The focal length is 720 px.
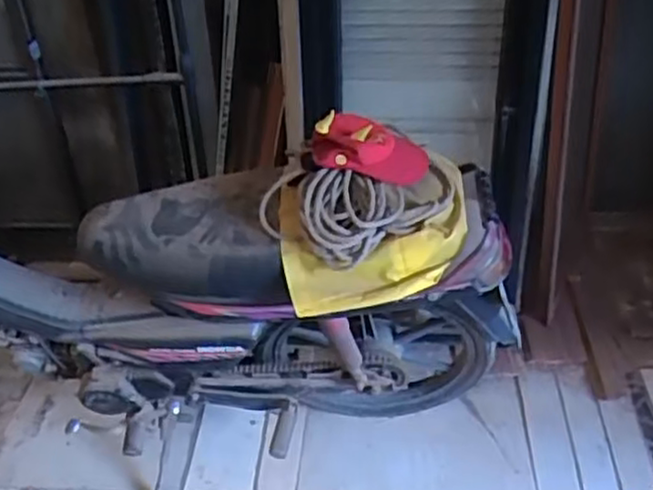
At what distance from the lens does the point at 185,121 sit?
6.589 feet

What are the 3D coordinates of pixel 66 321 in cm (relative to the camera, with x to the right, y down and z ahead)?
(-56.4, 16.5, 155.4)

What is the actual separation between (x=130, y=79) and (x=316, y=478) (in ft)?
3.541

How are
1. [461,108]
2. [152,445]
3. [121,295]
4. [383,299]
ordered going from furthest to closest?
[461,108], [152,445], [121,295], [383,299]

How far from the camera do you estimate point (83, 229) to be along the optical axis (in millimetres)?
1405

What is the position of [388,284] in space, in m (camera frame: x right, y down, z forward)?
(0.109, 0.070, 1.265)

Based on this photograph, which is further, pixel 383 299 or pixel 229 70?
pixel 229 70

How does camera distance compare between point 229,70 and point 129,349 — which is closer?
point 129,349

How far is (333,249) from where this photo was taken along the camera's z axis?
1224 mm

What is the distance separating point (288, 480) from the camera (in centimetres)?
171.8

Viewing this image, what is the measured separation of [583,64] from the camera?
1866mm

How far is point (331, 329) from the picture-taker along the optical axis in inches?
57.80

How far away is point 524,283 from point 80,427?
4.025 ft

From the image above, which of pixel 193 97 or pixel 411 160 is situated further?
pixel 193 97

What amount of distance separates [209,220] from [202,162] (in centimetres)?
86.4

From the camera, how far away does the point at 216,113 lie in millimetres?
2073

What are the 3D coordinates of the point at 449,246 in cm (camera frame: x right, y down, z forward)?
(21.4, 0.2, 125.1)

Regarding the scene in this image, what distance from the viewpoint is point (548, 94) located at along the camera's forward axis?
184.4 centimetres

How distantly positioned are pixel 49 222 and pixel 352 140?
60.46 inches

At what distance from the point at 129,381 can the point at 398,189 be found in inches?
30.90

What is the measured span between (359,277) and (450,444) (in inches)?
28.88

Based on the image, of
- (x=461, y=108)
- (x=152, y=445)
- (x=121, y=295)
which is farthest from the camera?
(x=461, y=108)

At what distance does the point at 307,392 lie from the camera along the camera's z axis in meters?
1.617
